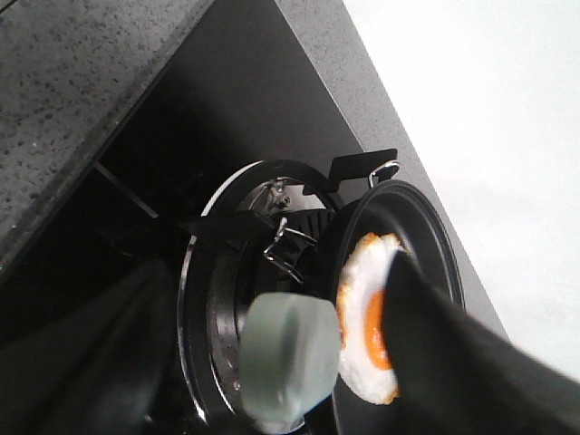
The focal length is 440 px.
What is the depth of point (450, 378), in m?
0.09
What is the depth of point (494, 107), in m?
0.44
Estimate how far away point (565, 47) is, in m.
0.37
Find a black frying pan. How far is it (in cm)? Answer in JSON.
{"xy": [393, 207], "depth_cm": 26.2}
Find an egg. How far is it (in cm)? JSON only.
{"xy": [365, 369], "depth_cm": 22.4}
